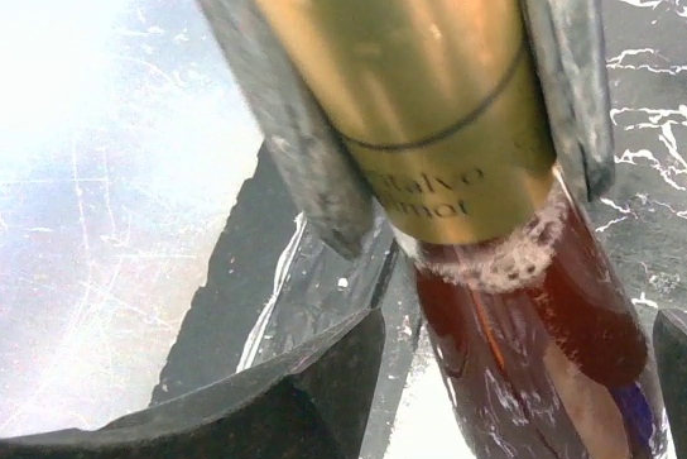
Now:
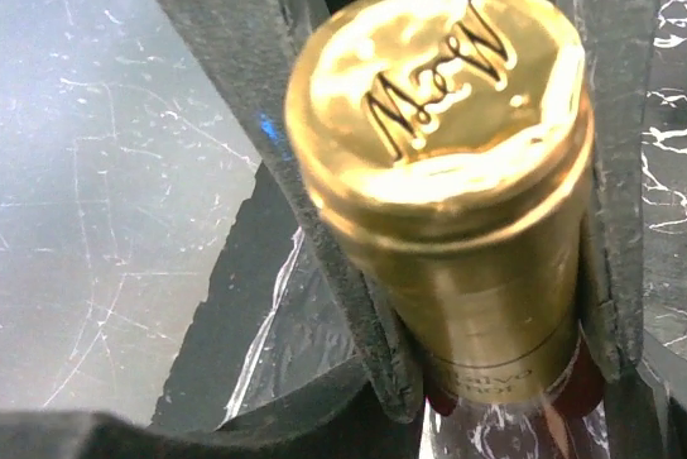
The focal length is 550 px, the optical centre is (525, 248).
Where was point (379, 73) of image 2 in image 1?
out of view
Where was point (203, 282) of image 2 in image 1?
[203, 266]
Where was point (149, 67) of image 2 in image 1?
[151, 39]
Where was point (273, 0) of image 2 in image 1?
out of view
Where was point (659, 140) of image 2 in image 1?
out of view
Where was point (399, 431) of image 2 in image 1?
on the gripper
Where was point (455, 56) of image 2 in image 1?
out of view
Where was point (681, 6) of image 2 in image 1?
out of view
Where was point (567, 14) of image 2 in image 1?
out of view
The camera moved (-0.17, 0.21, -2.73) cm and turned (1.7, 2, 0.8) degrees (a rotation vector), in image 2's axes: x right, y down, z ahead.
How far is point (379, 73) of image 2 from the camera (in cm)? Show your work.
Same point in image 1: out of view, so can't triangulate
Depth by eye ≈ 5.5 cm
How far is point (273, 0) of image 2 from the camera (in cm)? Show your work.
Same point in image 1: out of view, so can't triangulate
Depth by eye ≈ 6.2 cm
